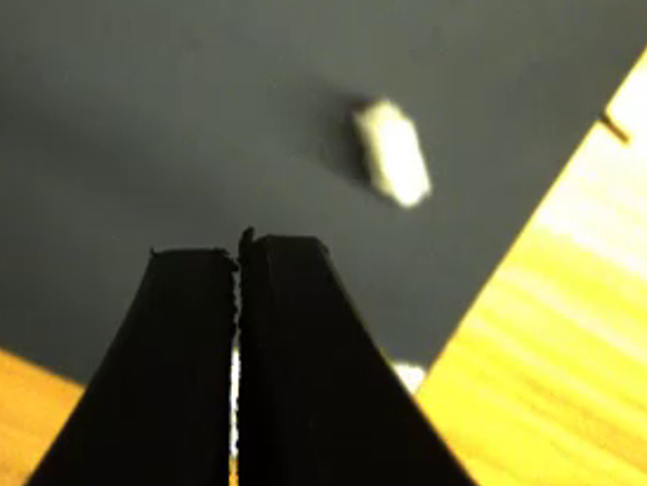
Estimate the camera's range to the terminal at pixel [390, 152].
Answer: roughly 34.7 centimetres
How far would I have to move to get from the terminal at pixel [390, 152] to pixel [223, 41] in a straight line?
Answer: roughly 4.9 centimetres
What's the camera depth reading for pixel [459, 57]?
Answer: roughly 35.4 centimetres
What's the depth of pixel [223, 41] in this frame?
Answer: roughly 33.7 centimetres
